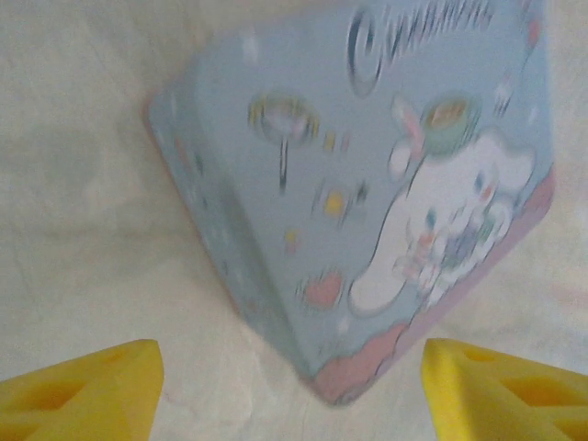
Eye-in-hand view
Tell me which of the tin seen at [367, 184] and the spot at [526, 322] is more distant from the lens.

The spot at [526, 322]

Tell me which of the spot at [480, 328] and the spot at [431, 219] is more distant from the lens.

The spot at [480, 328]

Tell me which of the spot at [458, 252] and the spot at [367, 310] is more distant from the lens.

The spot at [458, 252]

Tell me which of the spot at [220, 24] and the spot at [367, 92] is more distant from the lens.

The spot at [220, 24]

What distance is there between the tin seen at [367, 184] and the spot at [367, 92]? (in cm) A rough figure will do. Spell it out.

Three centimetres

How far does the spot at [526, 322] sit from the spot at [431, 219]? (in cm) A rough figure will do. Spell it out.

Thirty-two centimetres

